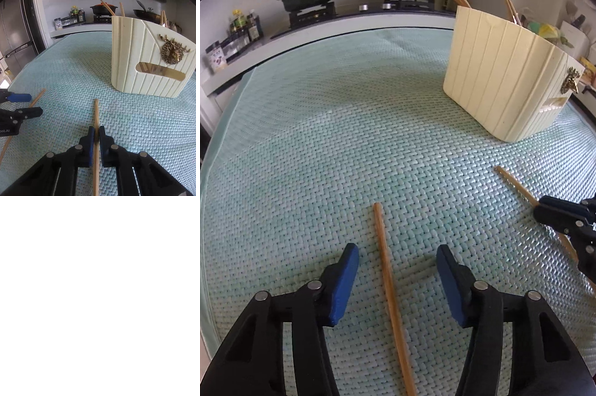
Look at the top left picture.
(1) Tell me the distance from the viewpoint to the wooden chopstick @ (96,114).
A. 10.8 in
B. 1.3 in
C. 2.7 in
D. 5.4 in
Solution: D
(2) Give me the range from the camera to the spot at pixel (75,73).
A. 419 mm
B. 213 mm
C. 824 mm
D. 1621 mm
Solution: B
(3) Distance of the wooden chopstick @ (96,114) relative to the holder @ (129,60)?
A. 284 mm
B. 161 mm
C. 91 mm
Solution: C
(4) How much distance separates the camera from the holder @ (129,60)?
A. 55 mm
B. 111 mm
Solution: B
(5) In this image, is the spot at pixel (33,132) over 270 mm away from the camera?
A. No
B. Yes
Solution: A
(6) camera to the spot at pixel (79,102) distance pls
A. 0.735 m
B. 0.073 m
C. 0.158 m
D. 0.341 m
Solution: C
